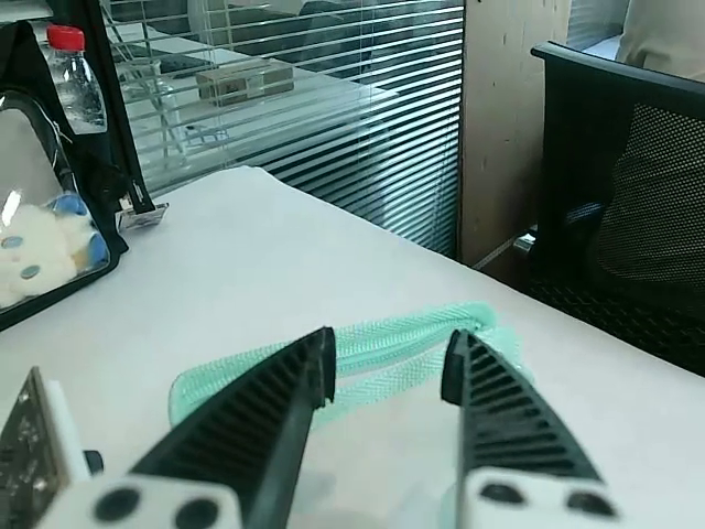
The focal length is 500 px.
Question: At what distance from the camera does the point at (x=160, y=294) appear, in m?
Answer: around 0.50 m

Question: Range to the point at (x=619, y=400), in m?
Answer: around 0.40 m

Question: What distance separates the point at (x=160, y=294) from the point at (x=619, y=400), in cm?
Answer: around 42 cm

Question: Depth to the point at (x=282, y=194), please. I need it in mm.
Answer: around 670 mm

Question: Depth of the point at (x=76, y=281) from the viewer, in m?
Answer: around 0.45 m

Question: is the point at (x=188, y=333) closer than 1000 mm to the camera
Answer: yes

